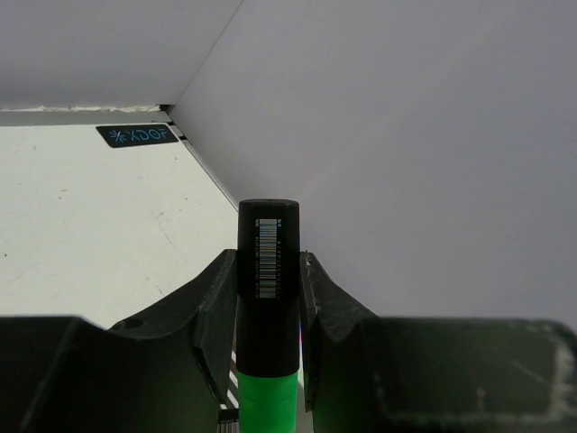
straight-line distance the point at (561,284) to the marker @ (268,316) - 39.6 centimeters
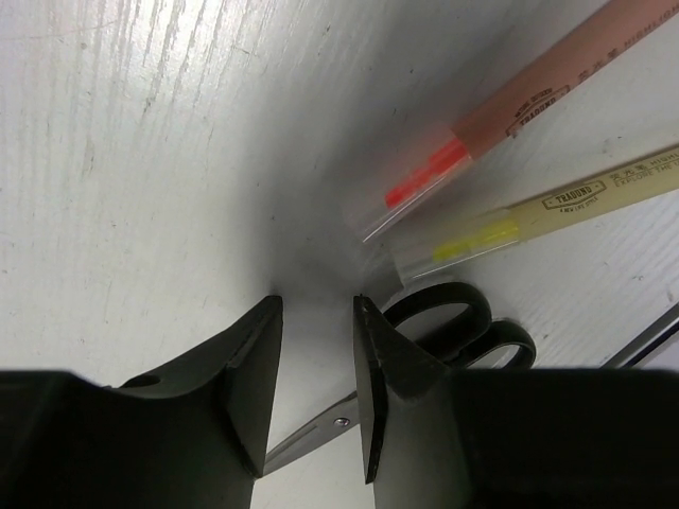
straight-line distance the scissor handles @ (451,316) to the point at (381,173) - 6.4 centimeters
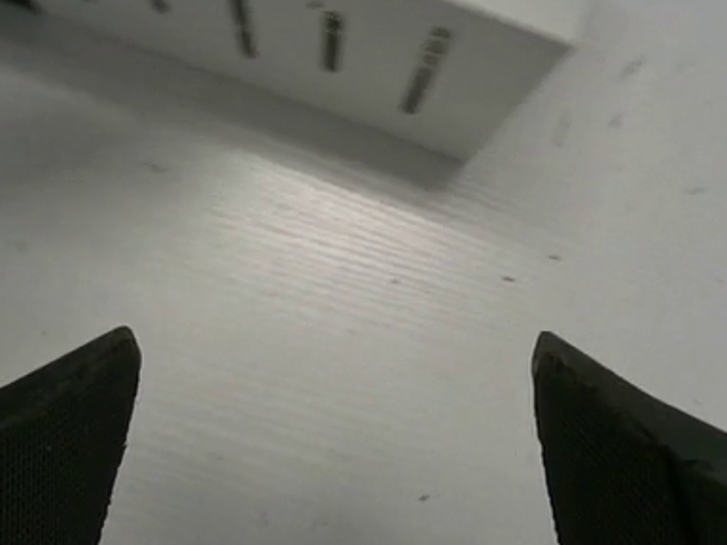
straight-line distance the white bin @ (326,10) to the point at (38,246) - 15.9 centimeters
